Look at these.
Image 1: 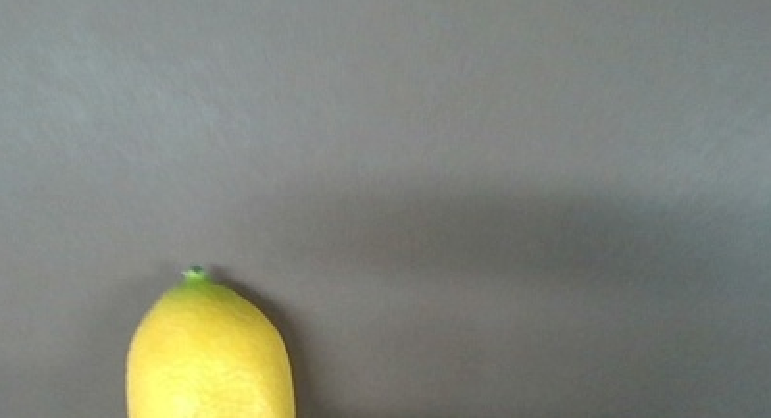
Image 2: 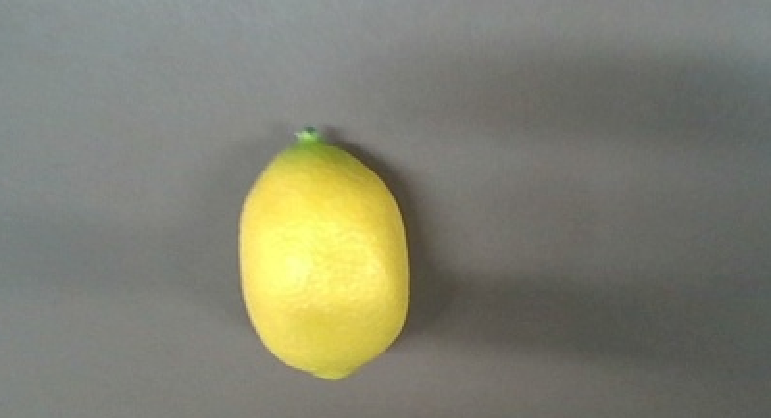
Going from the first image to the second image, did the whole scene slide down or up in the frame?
Up.
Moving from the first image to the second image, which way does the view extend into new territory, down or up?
Down.
